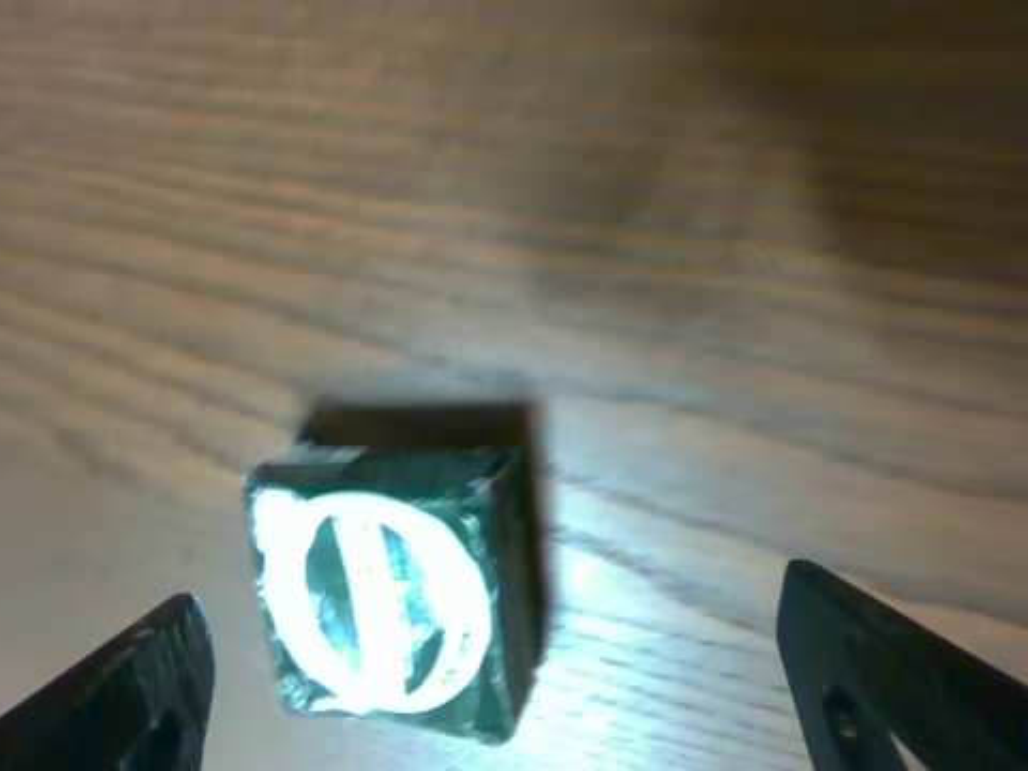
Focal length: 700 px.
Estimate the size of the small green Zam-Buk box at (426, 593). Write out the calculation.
True span ~ 6.5 cm
Endpoints: (261, 592), (533, 595)
Span in the image = sqrt((533 - 261)**2 + (595 - 592)**2) = 272 px
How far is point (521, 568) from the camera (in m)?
0.164
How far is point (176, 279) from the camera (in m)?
0.183
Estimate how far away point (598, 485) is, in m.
0.162
